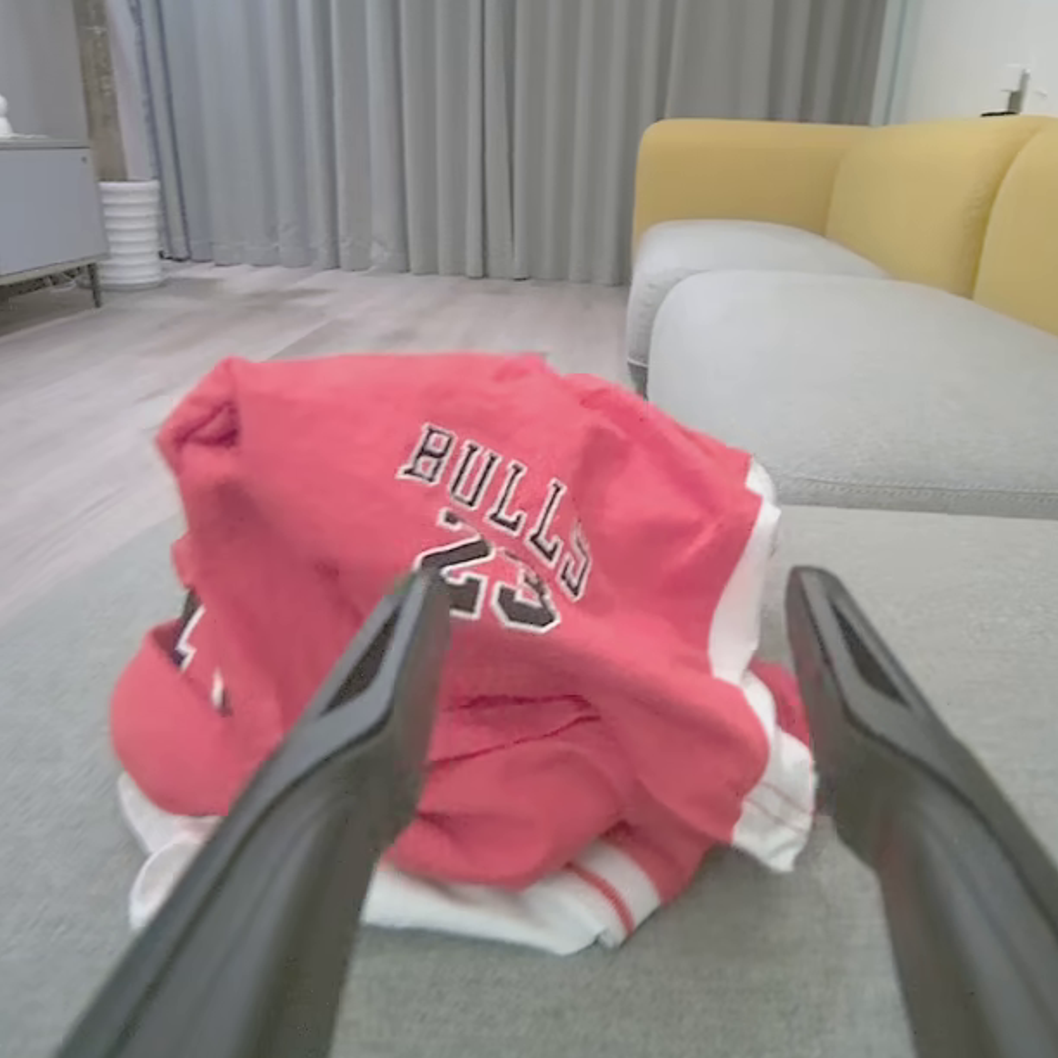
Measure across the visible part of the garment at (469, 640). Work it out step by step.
Physical span ≈ 16.0 cm
Edge pixels: (450, 931), (488, 354)
Apparent span = √((488 - 450)² + (931 - 354)²) = 578 px
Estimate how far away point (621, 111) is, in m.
3.45
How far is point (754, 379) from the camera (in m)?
0.86
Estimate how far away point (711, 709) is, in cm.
20.0
